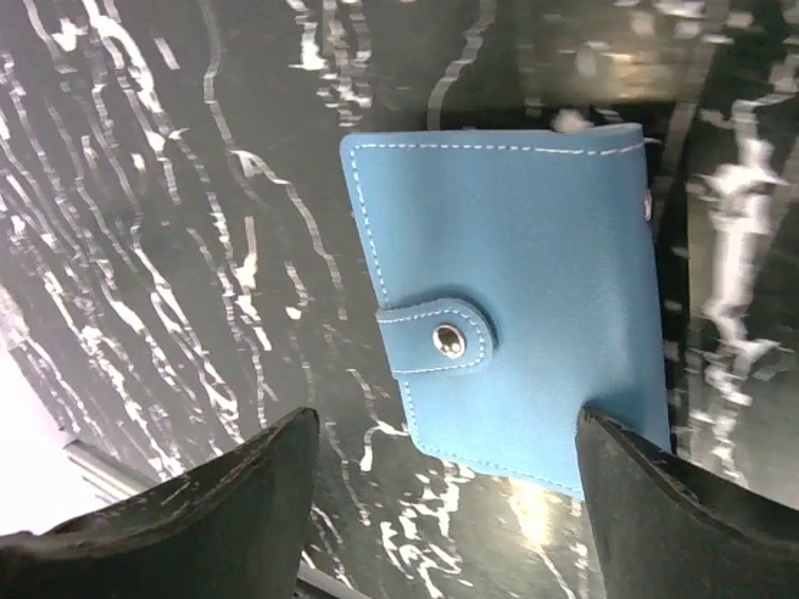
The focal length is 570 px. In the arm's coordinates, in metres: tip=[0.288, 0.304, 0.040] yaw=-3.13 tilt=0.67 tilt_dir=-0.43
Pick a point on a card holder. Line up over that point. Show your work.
Card holder: at (506, 240)
Spot straight below the gripper: (477, 398)
Gap right in the picture: about 0.009 m
Gap up in the picture: about 0.049 m
Picture right, in the arm's axes = (cos(yaw), sin(yaw)) = (cos(-3.13), sin(-3.13)) = (-1.000, -0.012)
Picture up, in the arm's axes = (-sin(yaw), cos(yaw)) = (0.012, -1.000)
Move = gap right * picture right + gap up * picture up = 0.009 * (-1.000, -0.012) + 0.049 * (0.012, -1.000) = (-0.008, -0.049) m
Goal = tip + move = (0.288, 0.304) + (-0.008, -0.049) = (0.280, 0.255) m
Distance to move = sqrt((-0.008)^2 + (-0.049)^2) = 0.050 m
Lined up before the move (within 0.02 m)? 0.050 >= 0.02, so no
